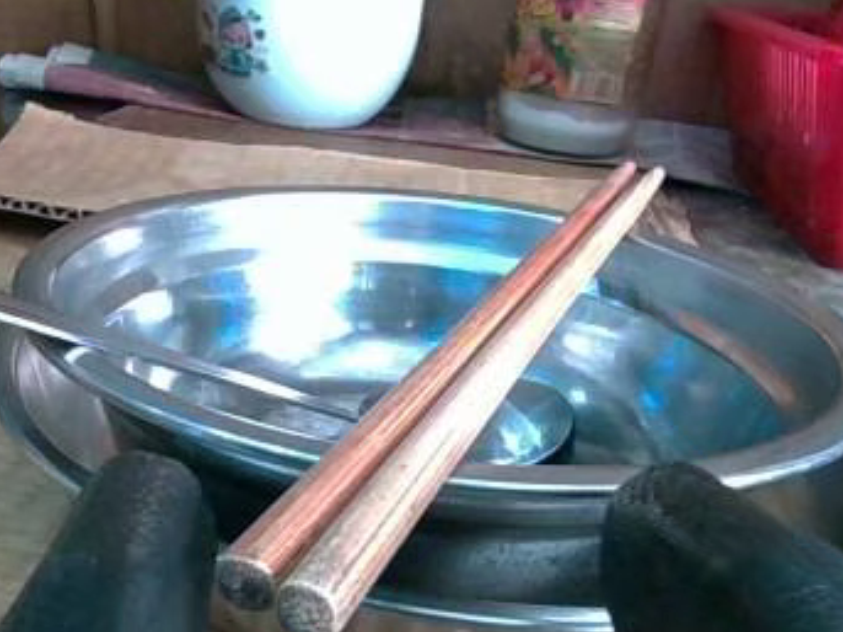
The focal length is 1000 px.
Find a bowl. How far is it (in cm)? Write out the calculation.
Pixel: (310, 20)
Opposite edges: (200, 7), (421, 7)
Size in pixels = 421 - 200 = 221 px
Actual size ≈ 10.8 cm
Distance = focal length × actual size / size in pixels = 1000 × 10.8 / 221 = 48.9 cm
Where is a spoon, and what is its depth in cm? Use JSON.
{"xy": [524, 436], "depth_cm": 19.6}
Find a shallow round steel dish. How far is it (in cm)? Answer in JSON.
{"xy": [315, 288], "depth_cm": 21.8}
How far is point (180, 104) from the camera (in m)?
0.515
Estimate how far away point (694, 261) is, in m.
0.207
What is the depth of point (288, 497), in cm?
10.1
